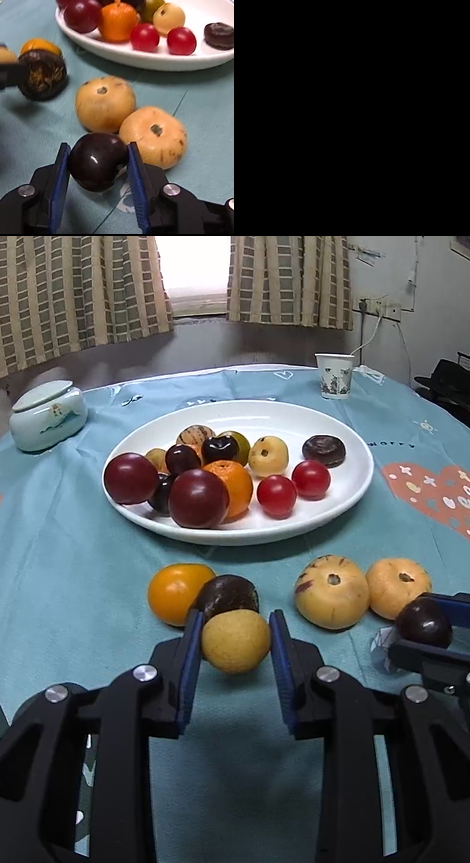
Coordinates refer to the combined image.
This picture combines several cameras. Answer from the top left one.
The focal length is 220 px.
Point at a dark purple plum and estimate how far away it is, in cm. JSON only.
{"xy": [97, 166], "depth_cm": 10.1}
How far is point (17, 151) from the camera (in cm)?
15.3
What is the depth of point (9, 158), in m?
0.15
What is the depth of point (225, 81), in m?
0.20
